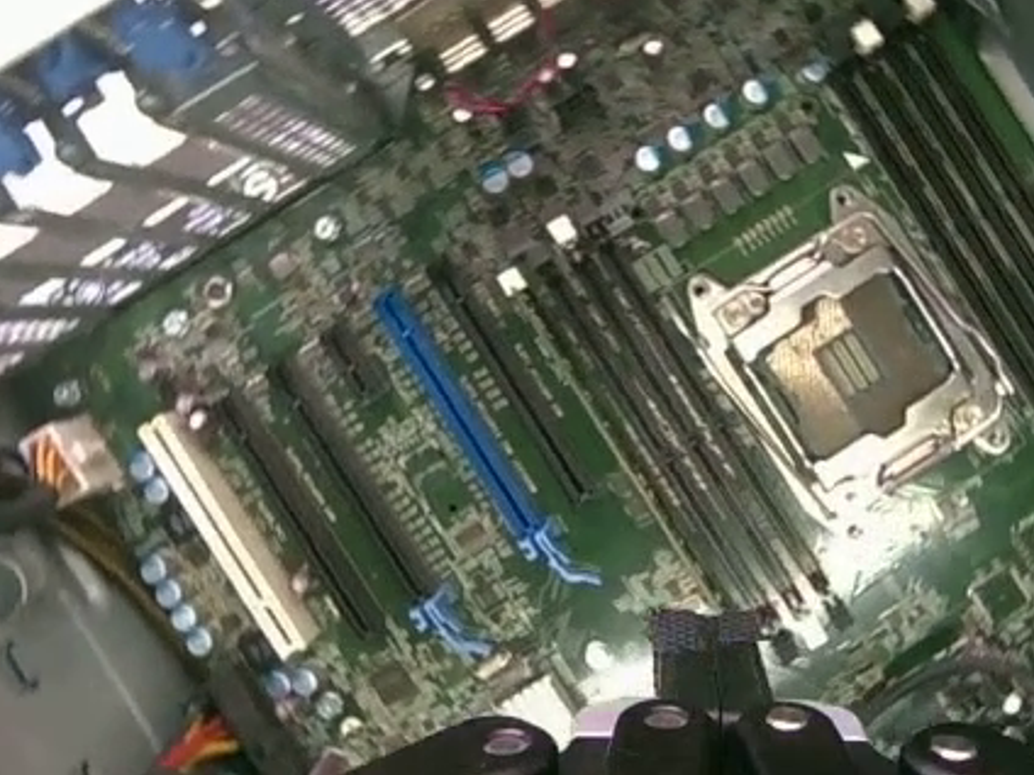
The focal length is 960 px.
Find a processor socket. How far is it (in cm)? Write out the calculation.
Location: (845, 352)
Opposite edges: (779, 259), (928, 464)
Apparent span = sqrt((928 - 779)**2 + (464 - 259)**2) = 253 px
Real span ~ 8.4 cm
Depth = focal length * real span / apparent span = 960 * 8.4 / 253 = 31.9 cm
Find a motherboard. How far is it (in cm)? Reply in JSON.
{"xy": [742, 320], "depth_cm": 31.4}
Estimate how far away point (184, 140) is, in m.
0.226
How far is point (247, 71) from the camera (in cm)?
21.0
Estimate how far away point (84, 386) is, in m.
0.316
